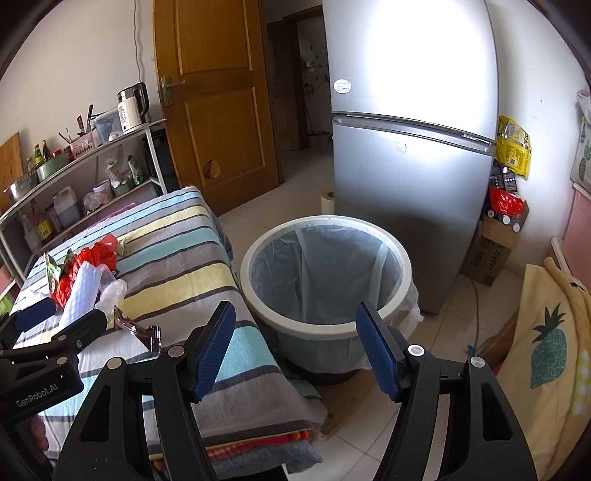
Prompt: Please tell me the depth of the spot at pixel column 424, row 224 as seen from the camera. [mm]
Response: approx. 555 mm

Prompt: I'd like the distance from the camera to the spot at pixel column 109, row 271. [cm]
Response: approx. 21.8 cm

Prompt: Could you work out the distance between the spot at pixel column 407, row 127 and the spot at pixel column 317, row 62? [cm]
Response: approx. 324.6 cm

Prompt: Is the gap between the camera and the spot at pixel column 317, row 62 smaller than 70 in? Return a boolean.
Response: false

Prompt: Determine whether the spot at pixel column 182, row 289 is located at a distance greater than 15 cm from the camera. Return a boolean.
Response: true

